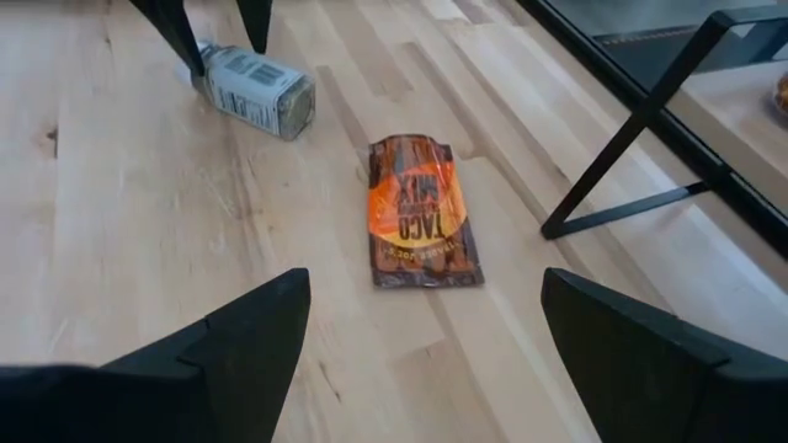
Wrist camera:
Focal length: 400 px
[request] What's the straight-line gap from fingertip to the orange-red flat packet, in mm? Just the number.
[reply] 191
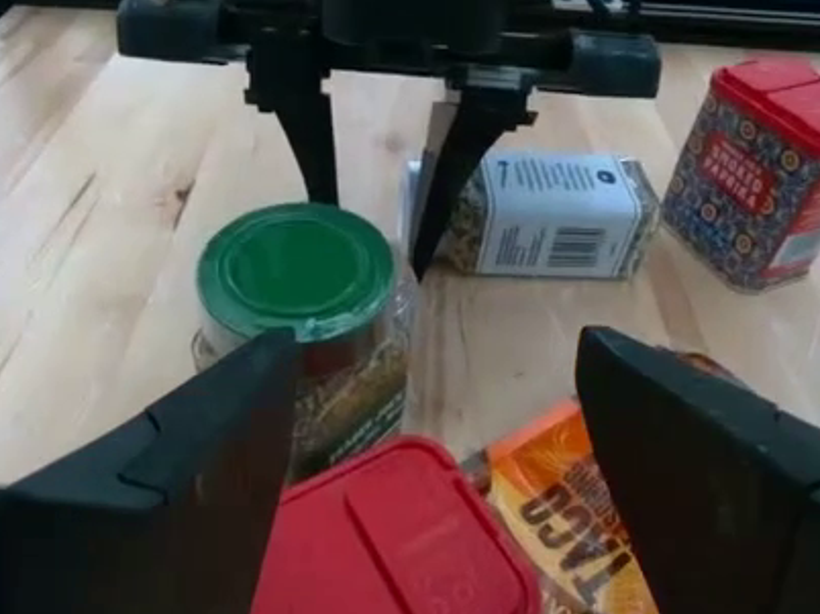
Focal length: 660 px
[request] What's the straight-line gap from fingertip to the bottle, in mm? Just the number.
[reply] 178
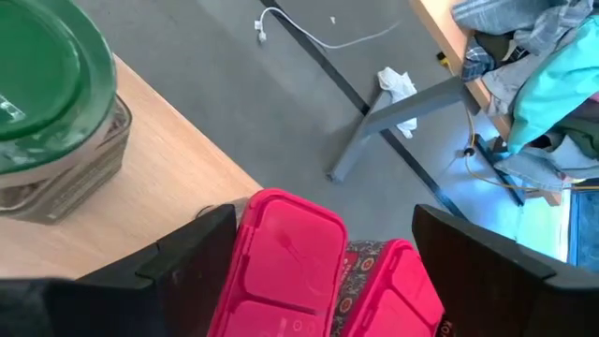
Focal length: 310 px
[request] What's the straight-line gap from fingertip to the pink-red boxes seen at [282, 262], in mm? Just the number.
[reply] 23
